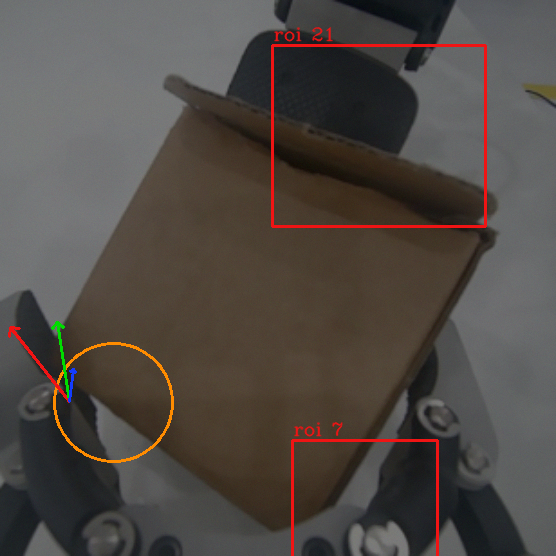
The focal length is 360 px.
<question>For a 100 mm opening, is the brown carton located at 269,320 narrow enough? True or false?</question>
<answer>True</answer>
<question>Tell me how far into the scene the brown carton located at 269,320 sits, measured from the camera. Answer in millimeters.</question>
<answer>89</answer>
